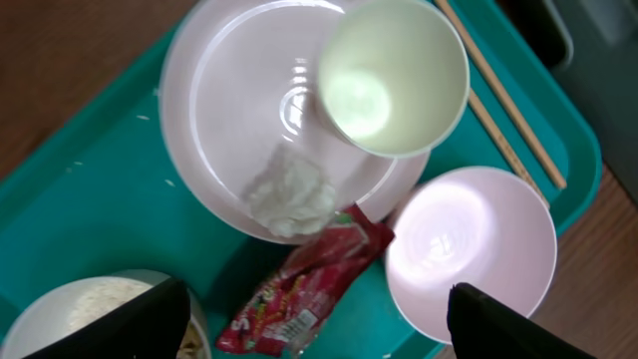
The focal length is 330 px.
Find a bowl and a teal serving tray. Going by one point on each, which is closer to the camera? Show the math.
Bowl: at (473, 224), depth: about 26.1 cm
Teal serving tray: at (103, 214), depth: about 23.0 cm
Depths: 23.0 < 26.1
Closer: teal serving tray
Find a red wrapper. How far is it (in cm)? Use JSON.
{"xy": [277, 322], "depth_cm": 22.5}
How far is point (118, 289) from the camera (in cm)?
22.1
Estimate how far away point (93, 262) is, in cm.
23.1
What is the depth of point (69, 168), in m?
0.23
